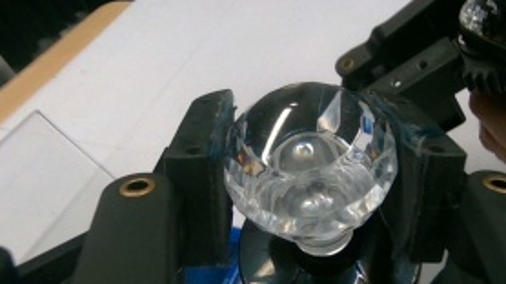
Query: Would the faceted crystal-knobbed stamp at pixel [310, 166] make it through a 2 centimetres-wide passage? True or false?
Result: False.
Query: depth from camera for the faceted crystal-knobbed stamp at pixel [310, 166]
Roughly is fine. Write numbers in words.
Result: Nine centimetres.
